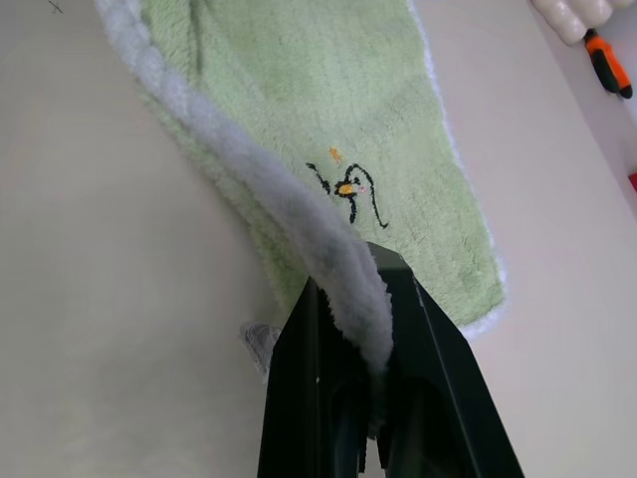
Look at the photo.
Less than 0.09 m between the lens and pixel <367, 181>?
no
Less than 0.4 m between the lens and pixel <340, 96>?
yes
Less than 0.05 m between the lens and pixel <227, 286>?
no
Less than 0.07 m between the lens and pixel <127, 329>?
no
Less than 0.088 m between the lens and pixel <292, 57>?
no
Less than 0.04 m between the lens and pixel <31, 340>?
no
